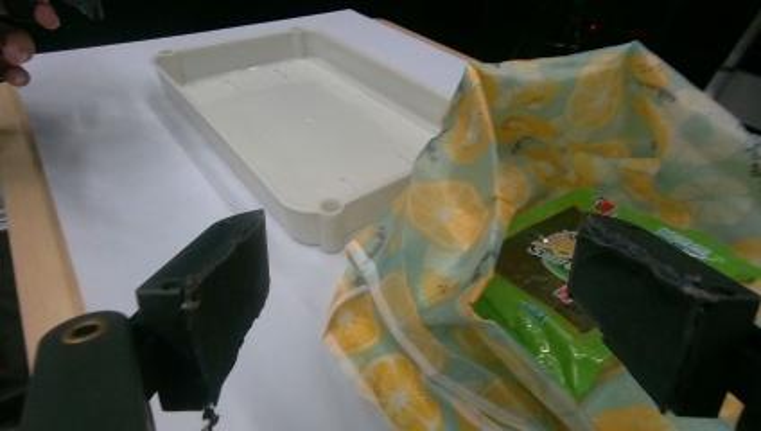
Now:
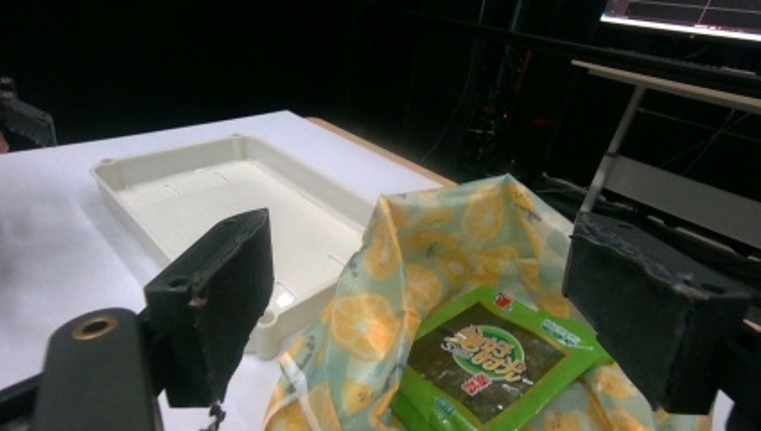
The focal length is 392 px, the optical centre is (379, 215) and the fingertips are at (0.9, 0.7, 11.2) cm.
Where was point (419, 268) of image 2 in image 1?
[504, 164]
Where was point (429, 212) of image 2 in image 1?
[528, 87]
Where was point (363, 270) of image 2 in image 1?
[443, 154]
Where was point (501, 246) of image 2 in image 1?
[610, 141]
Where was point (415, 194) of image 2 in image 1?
[511, 64]
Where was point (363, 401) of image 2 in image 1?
[444, 293]
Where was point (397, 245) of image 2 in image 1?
[489, 121]
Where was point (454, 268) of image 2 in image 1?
[545, 168]
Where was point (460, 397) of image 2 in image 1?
[552, 304]
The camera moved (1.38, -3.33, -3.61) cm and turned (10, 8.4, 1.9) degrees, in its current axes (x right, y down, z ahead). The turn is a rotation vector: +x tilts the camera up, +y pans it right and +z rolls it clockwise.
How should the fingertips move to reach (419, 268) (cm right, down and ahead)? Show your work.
Same point in image 1: (504, 164)
Lens distortion: small
Without the rotation = (504, 164) rotated by (-10, -8.4, -1.9) degrees = (442, 230)
Disparity in y = 230 - 268 = -38 px
Pixels from centre = 230 - 215 = 15 px
Depth = (focal length * move down - pixels from centre * move ahead) / disparity = (392 * (-3.33) - 15 * (-3.61)) / (-38) = (-1305.36 - (-54.15)) / (-38) = -1251.21 / (-38) = 32.9 cm
Right of the camera = (x - centre x) * depth / focal length = (419 - 379) * 32.9 / 392 = 3.4 cm
Down from the camera = (y - centre y) * depth / focal length = (268 - 215) * 32.9 / 392 = 4.4 cm
Offset = (right, down, depth) - fingertips = (3.4, 4.4, 32.9) - (0.9, 0.7, 11.2) = (2.5, 3.7, 21.7) cm
If I closed now, would that point be between the fingertips? no
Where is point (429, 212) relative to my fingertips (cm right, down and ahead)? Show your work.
Same point in image 1: (528, 87)
Lens distortion: small
Without the rotation = (528, 87) rotated by (-10, -8.4, -1.9) degrees = (458, 160)
Disparity in y = 160 - 212 = -52 px
Pixels from centre = 160 - 215 = -55 px
Depth = (focal length * move down - pixels from centre * move ahead) / disparity = (392 * (-3.33) - (-55) * (-3.61)) / (-52) = (-1305.36 - 198.55) / (-52) = -1503.91 / (-52) = 28.9 cm
Right of the camera = (x - centre x) * depth / focal length = (429 - 379) * 28.9 / 392 = 3.7 cm
Down from the camera = (y - centre y) * depth / focal length = (212 - 215) * 28.9 / 392 = -0.2 cm
Offset = (right, down, depth) - fingertips = (3.7, -0.2, 28.9) - (0.9, 0.7, 11.2) = (2.8, -0.9, 17.7) cm
If I closed now, would that point be between the fingertips? no
